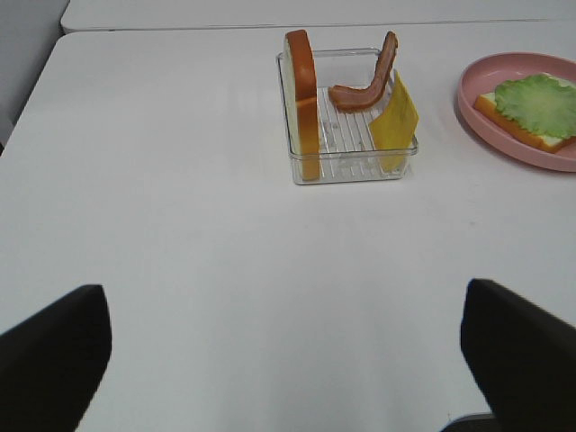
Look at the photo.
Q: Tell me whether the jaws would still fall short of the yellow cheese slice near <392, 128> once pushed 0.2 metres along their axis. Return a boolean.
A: True
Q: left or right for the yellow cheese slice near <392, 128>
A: Right
